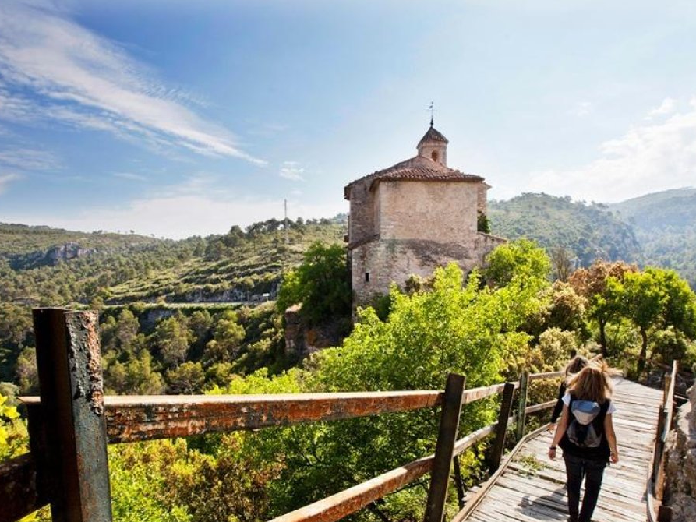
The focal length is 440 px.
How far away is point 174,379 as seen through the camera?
47.3 m

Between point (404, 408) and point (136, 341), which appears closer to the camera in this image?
point (404, 408)

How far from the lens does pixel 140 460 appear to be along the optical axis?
1487 cm

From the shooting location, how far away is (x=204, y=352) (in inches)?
2132

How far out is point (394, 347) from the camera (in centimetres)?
816

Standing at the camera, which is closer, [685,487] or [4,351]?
[685,487]

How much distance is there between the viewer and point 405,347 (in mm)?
8143

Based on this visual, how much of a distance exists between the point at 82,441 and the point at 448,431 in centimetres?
230

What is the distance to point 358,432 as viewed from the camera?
22.8ft

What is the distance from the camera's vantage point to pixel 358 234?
28154 mm

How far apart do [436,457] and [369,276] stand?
21.6 metres

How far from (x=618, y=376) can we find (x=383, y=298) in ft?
35.8

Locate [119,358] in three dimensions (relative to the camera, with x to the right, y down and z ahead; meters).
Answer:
(-30.65, 13.11, 59.56)

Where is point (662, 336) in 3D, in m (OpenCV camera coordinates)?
(12.66, 3.02, 17.84)

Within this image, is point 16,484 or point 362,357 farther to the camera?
point 362,357

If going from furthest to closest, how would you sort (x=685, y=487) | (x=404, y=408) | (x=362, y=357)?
(x=362, y=357) → (x=685, y=487) → (x=404, y=408)

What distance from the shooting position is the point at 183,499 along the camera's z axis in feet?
39.4

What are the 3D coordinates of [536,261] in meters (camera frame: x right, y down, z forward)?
(9.67, 0.01, 22.72)

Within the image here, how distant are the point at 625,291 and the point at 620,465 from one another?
1252 cm

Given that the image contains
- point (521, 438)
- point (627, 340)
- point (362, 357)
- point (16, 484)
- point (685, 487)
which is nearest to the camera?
point (16, 484)

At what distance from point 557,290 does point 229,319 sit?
47648 mm

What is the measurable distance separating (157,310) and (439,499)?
80075mm

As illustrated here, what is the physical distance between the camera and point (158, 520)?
9.01m
